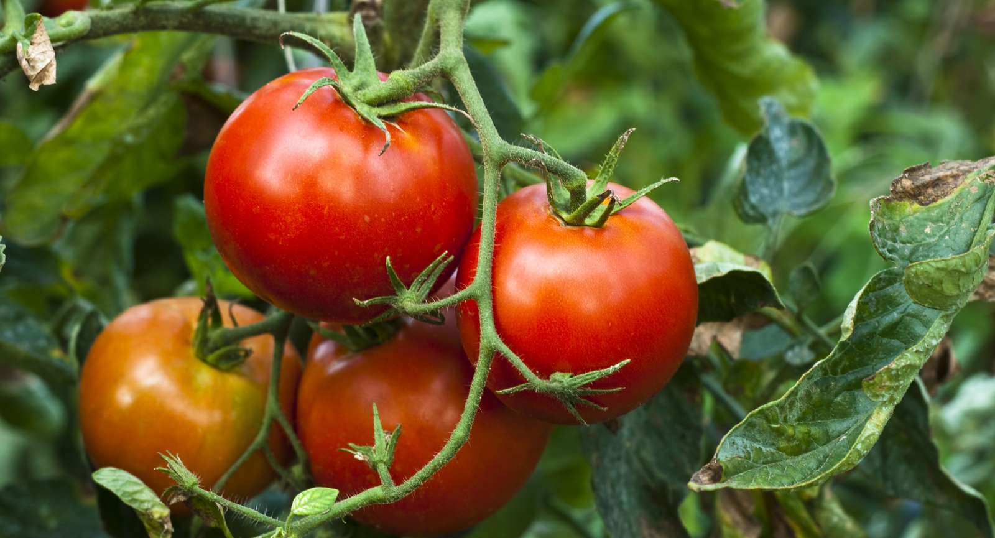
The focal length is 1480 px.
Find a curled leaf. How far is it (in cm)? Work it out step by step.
Pixel: (38, 59)
Edges: (37, 89), (38, 22)
Apparent span = sqrt((38 - 37)^2 + (89 - 22)^2) = 67 px
Actual span: about 1.8 cm
Depth = focal length * actual span / apparent span = 1480 * 1.8 / 67 = 39.8 cm
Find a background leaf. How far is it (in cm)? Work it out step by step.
Pixel: (784, 169)
Edges: (772, 224), (793, 119)
Apparent span = sqrt((793 - 772)^2 + (224 - 119)^2) = 107 px
Actual span: about 3.7 cm
Depth = focal length * actual span / apparent span = 1480 * 3.7 / 107 = 51.2 cm
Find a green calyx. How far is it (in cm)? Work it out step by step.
Pixel: (361, 84)
Edges: (286, 32), (462, 111)
Apparent span = sqrt((462 - 286)^2 + (111 - 32)^2) = 193 px
Actual span: about 5.0 cm
Depth = focal length * actual span / apparent span = 1480 * 5.0 / 193 = 38.3 cm
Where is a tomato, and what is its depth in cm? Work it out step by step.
Pixel: (333, 198)
Edges: (204, 192), (475, 204)
Apparent span = sqrt((475 - 204)^2 + (204 - 192)^2) = 271 px
Actual span: about 7.0 cm
Depth = focal length * actual span / apparent span = 1480 * 7.0 / 271 = 38.2 cm
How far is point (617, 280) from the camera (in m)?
0.38
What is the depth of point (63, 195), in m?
0.55
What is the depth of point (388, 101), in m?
0.38
